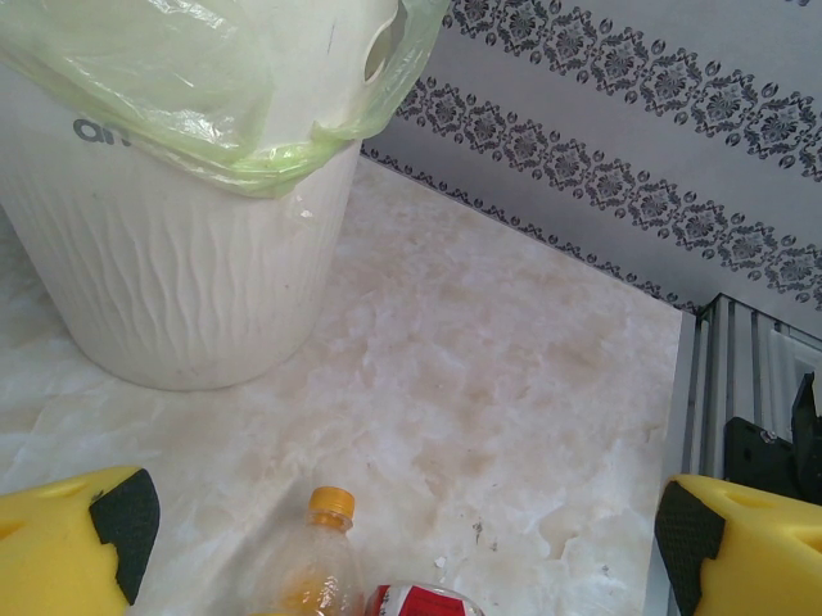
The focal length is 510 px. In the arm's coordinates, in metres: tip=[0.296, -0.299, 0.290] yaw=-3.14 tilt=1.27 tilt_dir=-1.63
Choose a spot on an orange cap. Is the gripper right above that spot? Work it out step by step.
Orange cap: at (326, 499)
Going straight down, the gripper lands: below the image
Error right in the image ≈ -0.003 m
Error up in the image ≈ 0.105 m
Image right, in the arm's axes = (cos(yaw), sin(yaw)) = (cos(-3.14), sin(-3.14)) = (-1.000, -0.002)
Image up, in the arm's axes = (-sin(yaw), cos(yaw)) = (0.002, -1.000)
Move = error right * image right + error up * image up = -0.003 * (-1.000, -0.002) + 0.105 * (0.002, -1.000) = (0.003, -0.105) m
Target = tip + move = (0.296, -0.299) + (0.003, -0.105) = (0.299, -0.404) m
Distance to move = sqrt(0.003^2 + (-0.105)^2) = 0.105 m
Lined up (within 0.02 m)? 0.105 >= 0.02, so no
